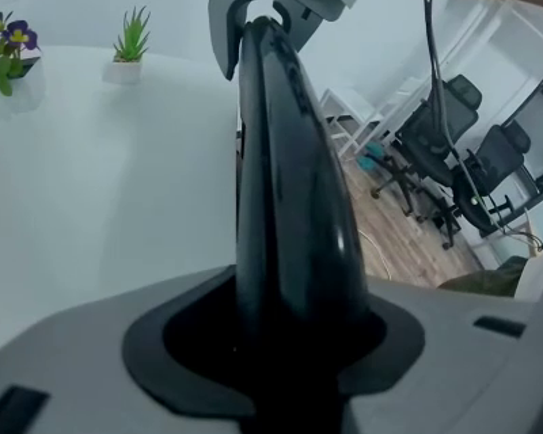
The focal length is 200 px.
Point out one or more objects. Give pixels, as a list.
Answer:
- rail (285,191)

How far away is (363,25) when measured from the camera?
0.86 m

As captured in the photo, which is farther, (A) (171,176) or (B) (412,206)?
(B) (412,206)

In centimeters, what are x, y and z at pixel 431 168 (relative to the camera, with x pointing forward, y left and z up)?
(121.9, -114.7, 29.1)

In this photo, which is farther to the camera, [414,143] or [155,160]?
[414,143]

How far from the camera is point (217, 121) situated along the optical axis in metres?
0.30

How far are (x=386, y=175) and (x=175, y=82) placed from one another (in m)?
1.98

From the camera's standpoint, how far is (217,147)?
10.83 inches

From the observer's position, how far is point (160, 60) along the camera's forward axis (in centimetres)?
31.5

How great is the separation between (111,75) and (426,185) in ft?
8.56

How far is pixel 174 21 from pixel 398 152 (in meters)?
2.46

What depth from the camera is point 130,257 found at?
18.3 cm

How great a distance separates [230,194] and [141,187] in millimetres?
106

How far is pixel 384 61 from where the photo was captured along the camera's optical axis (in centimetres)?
132.0

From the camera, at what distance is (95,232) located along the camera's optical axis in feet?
0.58

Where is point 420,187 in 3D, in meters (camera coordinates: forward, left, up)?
(1.838, -1.540, 0.236)

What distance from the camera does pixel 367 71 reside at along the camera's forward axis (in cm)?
134.0

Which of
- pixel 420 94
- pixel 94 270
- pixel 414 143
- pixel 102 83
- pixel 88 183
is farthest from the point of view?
pixel 420 94
